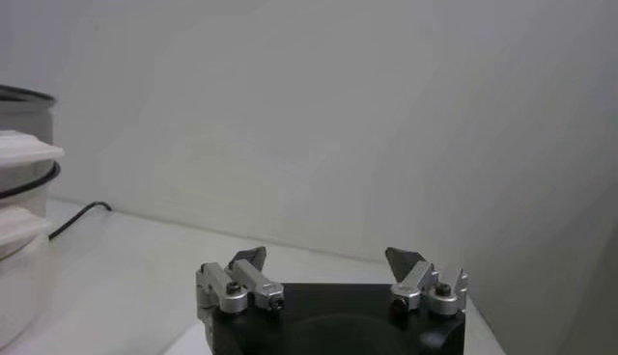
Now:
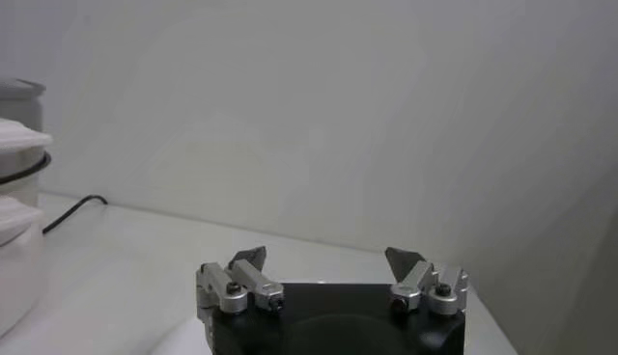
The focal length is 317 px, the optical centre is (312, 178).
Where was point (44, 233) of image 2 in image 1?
[51, 240]
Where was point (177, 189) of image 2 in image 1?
[180, 196]
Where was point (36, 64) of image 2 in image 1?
[44, 73]
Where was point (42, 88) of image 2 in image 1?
[55, 100]
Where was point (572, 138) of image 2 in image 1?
[570, 149]
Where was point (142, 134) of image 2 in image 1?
[146, 142]
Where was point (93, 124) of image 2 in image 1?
[99, 132]
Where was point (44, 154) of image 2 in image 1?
[54, 165]
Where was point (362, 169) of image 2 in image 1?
[363, 178]
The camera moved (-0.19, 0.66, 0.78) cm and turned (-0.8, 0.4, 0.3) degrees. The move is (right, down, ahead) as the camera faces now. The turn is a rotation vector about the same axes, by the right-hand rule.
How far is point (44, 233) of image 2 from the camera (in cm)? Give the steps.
In image 1: (51, 240)
Lens distortion: small
With the camera's turn undone = (51, 240) rotated by (0.8, -0.4, -0.3) degrees = (48, 237)
Parallax in x = 48 - 44 = 4 px, too small to triangulate
Estimated depth ≈ 46.7 cm
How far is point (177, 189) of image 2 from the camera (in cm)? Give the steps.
In image 1: (180, 196)
Lens distortion: small
With the camera's turn undone = (180, 196) rotated by (0.8, -0.4, -0.3) degrees = (178, 192)
Parallax in y = 192 - 189 = 3 px, too small to triangulate
Estimated depth ≈ 58.4 cm
